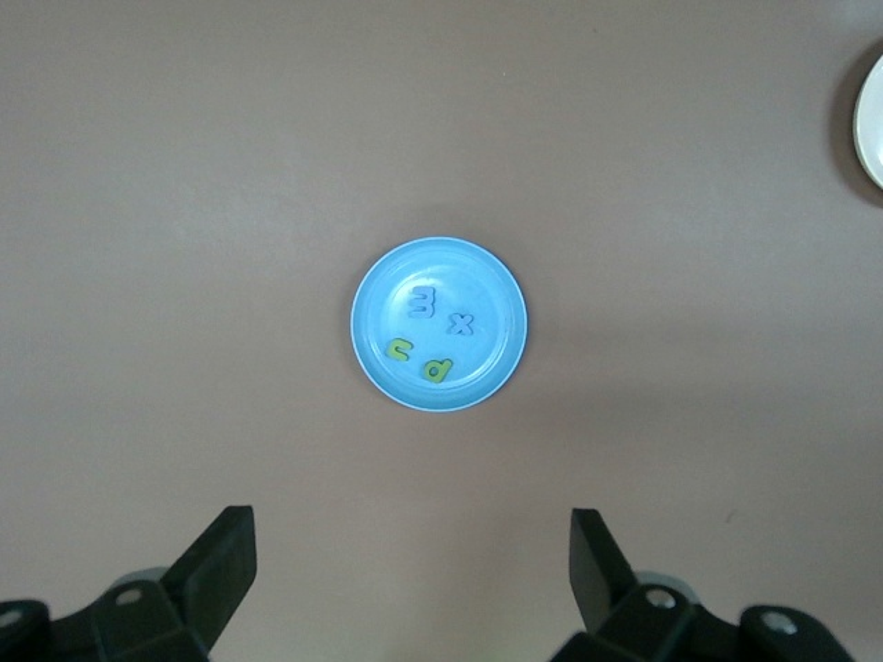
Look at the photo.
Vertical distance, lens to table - 63.0 cm
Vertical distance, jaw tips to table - 47.5 cm
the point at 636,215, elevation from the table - 0.0 cm
